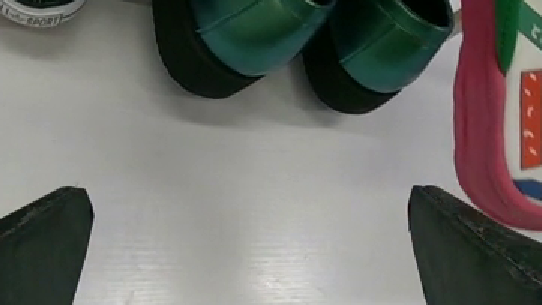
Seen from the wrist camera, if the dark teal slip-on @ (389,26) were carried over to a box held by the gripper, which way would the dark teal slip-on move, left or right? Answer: Left
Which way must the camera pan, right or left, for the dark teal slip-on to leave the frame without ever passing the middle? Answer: Left
